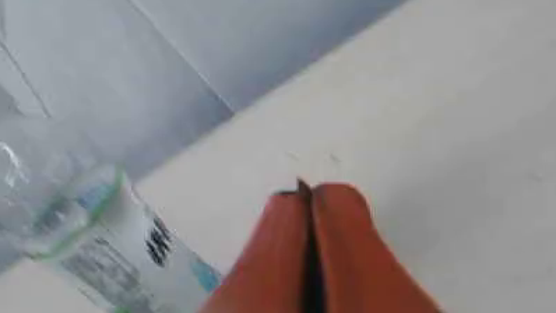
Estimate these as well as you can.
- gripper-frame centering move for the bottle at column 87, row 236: left 12.0 centimetres, down 15.1 centimetres
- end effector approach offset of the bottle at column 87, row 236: 22.1 centimetres
